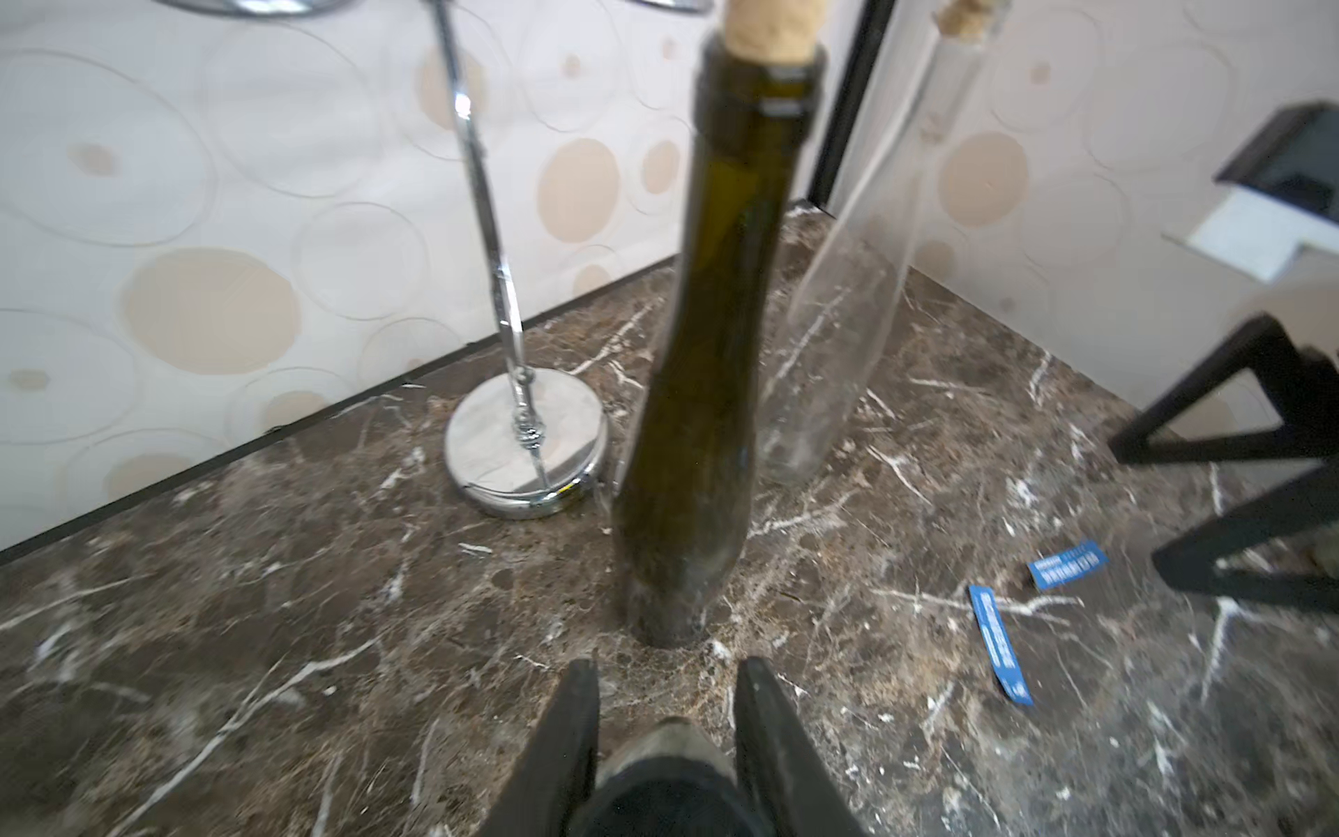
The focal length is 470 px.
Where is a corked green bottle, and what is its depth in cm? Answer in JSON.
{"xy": [685, 480], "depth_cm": 18.8}
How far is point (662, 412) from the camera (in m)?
0.171
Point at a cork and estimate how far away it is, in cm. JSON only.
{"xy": [769, 30], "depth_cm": 8.9}
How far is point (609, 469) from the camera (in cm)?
42.1
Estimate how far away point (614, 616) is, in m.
0.347
